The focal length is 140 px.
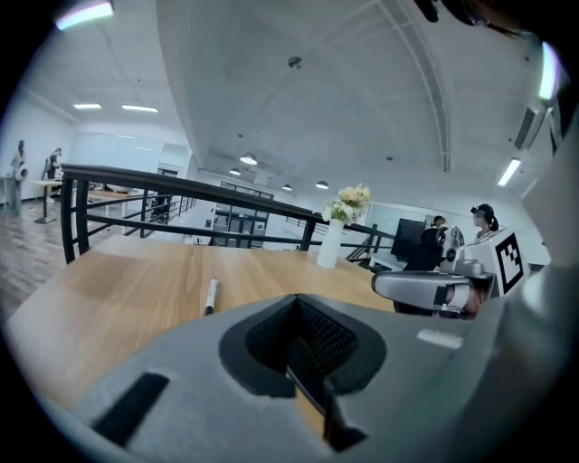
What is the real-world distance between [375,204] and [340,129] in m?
3.39

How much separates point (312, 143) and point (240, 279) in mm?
4575

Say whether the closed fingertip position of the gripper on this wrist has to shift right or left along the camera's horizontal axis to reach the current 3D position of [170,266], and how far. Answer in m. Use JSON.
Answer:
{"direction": "left", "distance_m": 0.365}

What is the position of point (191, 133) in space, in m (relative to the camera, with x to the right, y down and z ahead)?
(-2.241, -2.089, 2.192)

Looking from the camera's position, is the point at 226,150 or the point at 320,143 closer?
the point at 320,143

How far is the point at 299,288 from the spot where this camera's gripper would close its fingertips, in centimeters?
33.0

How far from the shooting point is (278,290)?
368mm

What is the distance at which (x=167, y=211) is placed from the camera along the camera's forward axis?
237.5cm

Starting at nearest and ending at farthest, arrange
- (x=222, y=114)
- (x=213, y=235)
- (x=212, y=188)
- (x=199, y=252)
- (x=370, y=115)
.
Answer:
(x=199, y=252) → (x=212, y=188) → (x=213, y=235) → (x=370, y=115) → (x=222, y=114)

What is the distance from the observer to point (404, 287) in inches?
4.28

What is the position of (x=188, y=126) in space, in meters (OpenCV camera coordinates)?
(-2.063, -2.015, 1.888)

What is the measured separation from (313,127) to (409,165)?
10.910 feet

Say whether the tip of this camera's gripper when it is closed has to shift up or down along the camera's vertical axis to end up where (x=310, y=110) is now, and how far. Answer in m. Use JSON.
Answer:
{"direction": "up", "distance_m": 2.790}

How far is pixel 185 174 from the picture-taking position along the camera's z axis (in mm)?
3595

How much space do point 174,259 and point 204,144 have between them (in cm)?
480.3

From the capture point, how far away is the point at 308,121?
2.95 metres

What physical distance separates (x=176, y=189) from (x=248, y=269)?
49.7 cm

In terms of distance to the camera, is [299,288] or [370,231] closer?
[299,288]

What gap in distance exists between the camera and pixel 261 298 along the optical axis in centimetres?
31.4

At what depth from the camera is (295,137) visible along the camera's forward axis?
3.72 meters

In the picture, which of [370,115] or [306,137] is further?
[306,137]

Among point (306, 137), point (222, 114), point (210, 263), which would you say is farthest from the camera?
point (306, 137)

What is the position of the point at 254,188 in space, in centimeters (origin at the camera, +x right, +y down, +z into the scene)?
(-200.4, -205.6, 664.7)

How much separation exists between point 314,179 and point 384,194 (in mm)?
3220

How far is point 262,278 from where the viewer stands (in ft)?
1.36

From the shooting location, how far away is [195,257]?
409mm

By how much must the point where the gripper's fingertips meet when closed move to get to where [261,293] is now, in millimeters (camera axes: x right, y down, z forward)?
(-93, 118, 226)
